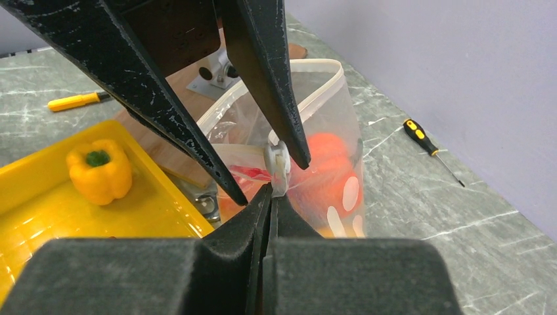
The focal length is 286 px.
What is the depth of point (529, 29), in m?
0.39
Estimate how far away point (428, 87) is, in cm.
54.5
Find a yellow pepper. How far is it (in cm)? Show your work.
Position in the image: (99, 167)
Edges: (88, 144), (113, 200)
Size in the image = sqrt((113 - 88)**2 + (200 - 144)**2) = 61 px
True size ~ 8.3 cm
Distance = focal length * true size / size in the image = 286 * 8.3 / 61 = 38.9 cm
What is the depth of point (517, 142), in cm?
44.9
